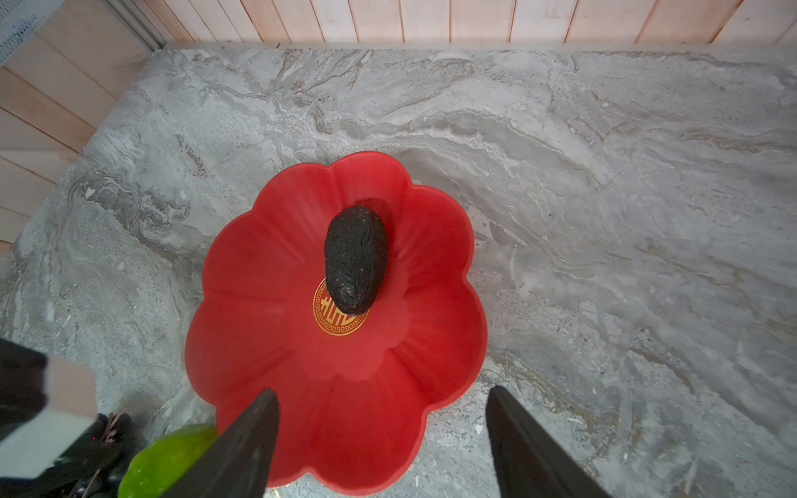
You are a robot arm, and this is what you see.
1. If this photo were mirrored left to right, would the part of the fruit bowl at x=241, y=344 end up on the right half?
yes
2. Fill the blank with right or left so the sentence is correct for the camera view: 'The gripper is not to the ___ of the gold emblem.'
left
